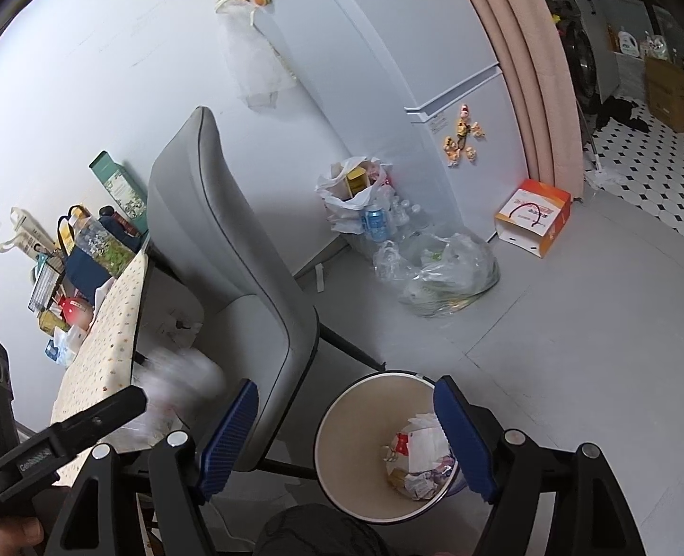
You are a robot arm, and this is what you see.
What is the true 3D distance from point (x=347, y=84) to the grey upholstered chair at (x=231, y=244)?
approximately 64 centimetres

Range to the grey upholstered chair at (x=231, y=244)?
approximately 44 centimetres

For this image, determine the depth of the orange-and-white carton at (x=534, y=220).
approximately 82 centimetres

